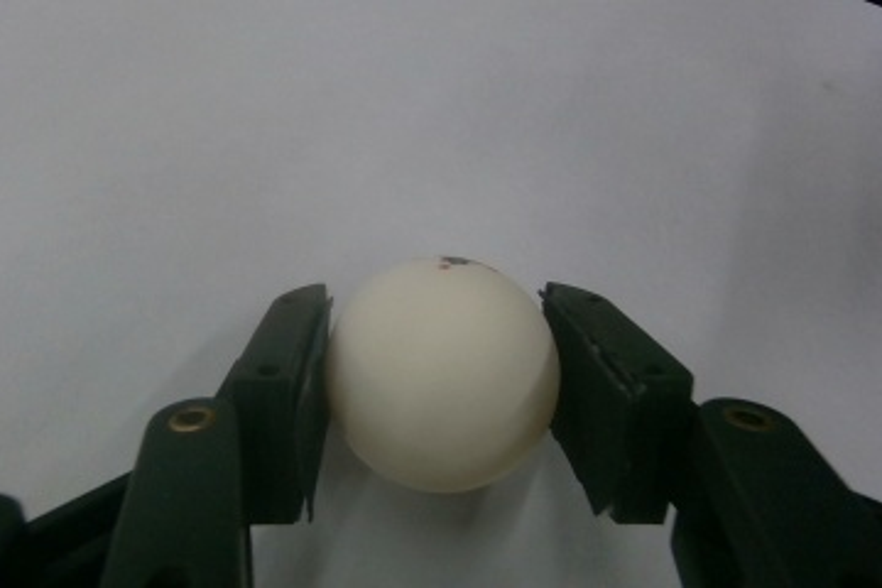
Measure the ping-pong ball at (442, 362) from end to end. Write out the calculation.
Actual size ~ 3.2 cm
Edge pixels: (442, 258), (442, 491)
Size in pixels = 491 - 258 = 233 px
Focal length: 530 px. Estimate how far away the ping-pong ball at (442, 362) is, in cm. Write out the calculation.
Depth = focal length * actual size / size in pixels = 530 * 3.2 / 233 = 7.3 cm
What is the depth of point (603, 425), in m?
0.069
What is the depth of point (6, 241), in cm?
12.2
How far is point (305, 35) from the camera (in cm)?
18.0
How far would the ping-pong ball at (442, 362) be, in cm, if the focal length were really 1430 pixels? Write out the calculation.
Depth = focal length * actual size / size in pixels = 1430 * 3.2 / 233 = 19.6 cm
